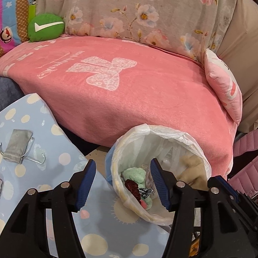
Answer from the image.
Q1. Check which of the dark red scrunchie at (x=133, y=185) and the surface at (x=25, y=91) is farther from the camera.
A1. surface at (x=25, y=91)

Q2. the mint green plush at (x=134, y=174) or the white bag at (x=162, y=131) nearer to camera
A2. white bag

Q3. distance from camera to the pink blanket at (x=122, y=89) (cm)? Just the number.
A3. 35.9

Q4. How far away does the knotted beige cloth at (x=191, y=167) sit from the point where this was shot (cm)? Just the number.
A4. 32.1

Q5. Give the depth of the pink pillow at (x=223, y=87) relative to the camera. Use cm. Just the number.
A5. 44.0

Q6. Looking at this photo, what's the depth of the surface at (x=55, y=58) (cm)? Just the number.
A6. 43.6

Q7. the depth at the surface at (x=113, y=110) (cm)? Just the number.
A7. 34.1

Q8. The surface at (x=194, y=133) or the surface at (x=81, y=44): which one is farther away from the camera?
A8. surface at (x=81, y=44)

